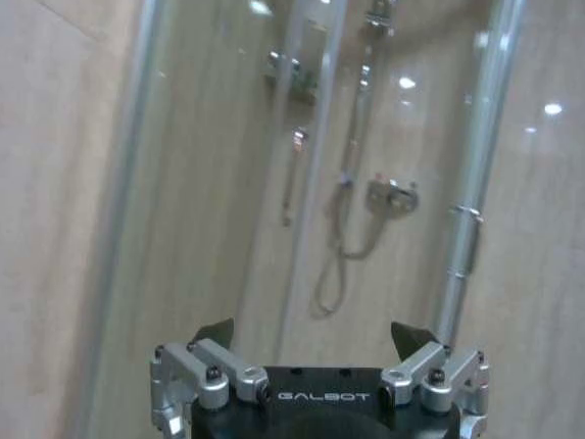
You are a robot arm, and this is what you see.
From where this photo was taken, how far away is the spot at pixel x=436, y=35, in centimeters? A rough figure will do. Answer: Approximately 140 centimeters.
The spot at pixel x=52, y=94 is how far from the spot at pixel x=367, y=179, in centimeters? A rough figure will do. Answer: ~114 centimeters
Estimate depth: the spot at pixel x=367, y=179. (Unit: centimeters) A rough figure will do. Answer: Around 148 centimeters.
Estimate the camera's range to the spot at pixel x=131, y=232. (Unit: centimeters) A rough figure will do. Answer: The depth is 90 centimeters.
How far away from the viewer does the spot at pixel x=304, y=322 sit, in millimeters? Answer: The camera is 1529 millimeters from the spot at pixel x=304, y=322.
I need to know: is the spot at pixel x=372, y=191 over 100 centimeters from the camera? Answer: Yes.
